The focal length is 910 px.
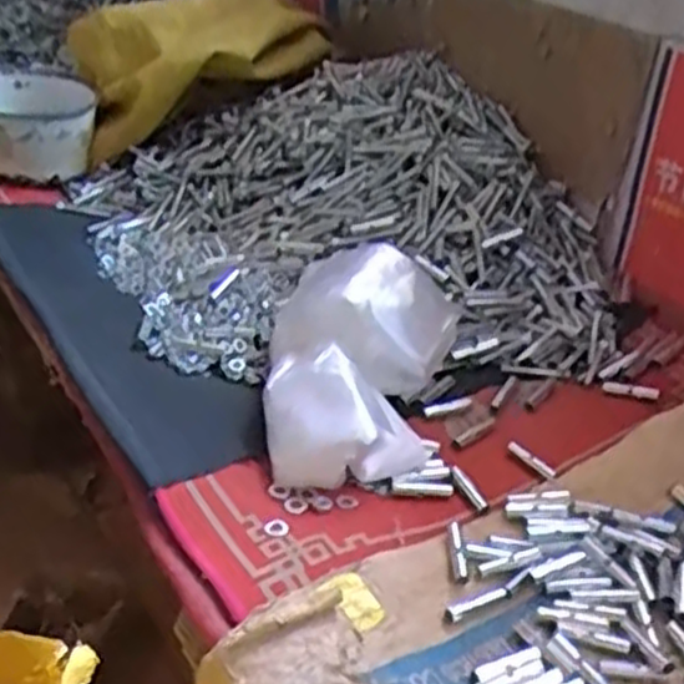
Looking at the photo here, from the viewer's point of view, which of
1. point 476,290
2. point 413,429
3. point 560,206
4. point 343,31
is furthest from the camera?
point 343,31

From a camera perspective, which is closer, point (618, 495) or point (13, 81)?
point (618, 495)

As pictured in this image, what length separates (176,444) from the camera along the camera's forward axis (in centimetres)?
71.0

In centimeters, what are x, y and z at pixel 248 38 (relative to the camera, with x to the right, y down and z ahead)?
(-9.8, -31.7, 95.9)

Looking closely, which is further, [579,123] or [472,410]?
[579,123]

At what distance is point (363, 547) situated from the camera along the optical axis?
1.895 feet

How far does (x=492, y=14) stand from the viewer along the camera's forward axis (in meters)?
0.941

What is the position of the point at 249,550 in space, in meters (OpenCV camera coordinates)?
(-0.058, 0.131, 0.568)

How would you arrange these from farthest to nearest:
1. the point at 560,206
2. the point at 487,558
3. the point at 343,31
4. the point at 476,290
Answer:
the point at 343,31
the point at 560,206
the point at 476,290
the point at 487,558

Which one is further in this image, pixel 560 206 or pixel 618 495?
pixel 560 206

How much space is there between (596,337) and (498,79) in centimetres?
31.3

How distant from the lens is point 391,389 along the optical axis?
0.704 m

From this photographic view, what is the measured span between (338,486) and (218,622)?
0.439ft

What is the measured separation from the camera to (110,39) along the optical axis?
96.8 cm

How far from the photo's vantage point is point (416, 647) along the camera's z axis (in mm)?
528

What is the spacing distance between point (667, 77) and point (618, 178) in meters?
0.101

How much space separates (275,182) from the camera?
36.22 inches

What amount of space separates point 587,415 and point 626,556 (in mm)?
145

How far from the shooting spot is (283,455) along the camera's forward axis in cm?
62.0

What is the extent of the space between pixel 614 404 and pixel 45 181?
64.2 centimetres

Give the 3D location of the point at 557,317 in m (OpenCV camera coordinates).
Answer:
(0.187, -0.021, 0.803)

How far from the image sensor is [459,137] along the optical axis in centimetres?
90.9

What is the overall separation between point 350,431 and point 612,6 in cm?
46.3
